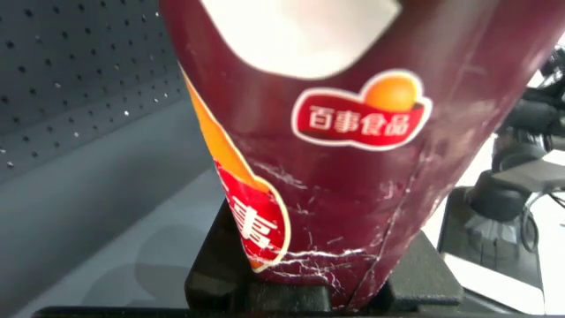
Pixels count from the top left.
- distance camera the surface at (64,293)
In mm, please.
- about 243 millimeters
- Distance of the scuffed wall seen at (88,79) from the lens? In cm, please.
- about 34.6 centimeters
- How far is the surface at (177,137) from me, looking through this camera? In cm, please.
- about 42.8 centimeters
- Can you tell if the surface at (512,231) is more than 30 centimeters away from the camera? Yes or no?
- yes
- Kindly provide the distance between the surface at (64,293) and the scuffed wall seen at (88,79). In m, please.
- about 0.239 meters
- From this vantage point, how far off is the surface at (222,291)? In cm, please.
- about 7.0 centimeters
